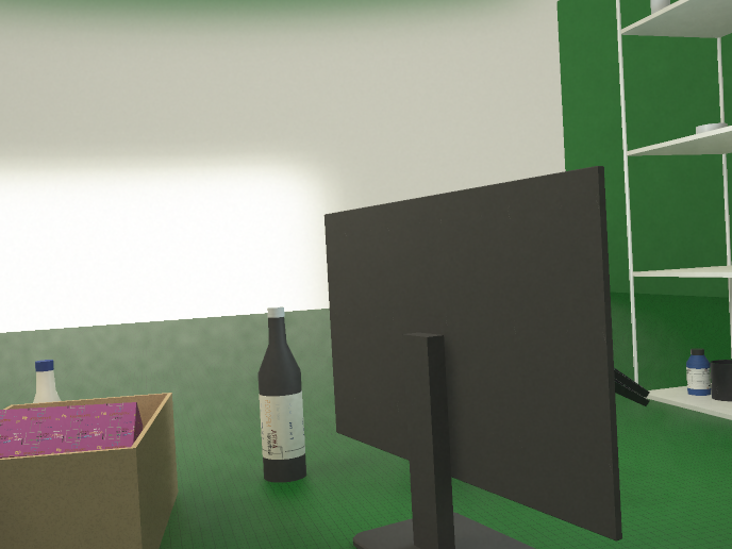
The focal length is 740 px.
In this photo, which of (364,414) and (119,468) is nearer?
(119,468)

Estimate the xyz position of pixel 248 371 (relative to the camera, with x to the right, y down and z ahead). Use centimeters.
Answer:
(-41.7, 34.6, 260.7)

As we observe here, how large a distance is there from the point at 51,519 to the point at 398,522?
44.9 centimetres

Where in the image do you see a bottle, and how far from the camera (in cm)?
(281,406), 127.0 cm

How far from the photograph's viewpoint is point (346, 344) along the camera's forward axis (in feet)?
3.698

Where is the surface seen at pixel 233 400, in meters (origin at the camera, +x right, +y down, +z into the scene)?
(-0.373, 0.355, 2.068)

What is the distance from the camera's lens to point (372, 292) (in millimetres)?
1048

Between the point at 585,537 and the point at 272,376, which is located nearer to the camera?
the point at 585,537

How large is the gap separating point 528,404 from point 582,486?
100 millimetres

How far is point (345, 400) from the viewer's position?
1141 mm

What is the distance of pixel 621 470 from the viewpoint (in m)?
1.241

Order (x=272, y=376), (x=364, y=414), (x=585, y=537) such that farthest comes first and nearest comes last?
(x=272, y=376) > (x=364, y=414) > (x=585, y=537)

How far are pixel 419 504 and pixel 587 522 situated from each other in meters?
0.260

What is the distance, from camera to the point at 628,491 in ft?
3.733

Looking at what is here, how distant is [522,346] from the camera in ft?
2.565

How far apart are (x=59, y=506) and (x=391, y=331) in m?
0.465

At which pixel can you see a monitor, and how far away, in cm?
(479, 365), 84.8 cm

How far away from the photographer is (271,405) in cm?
127.1

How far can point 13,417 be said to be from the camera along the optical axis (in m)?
0.995

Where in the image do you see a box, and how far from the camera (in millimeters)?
(60, 430), 989 millimeters
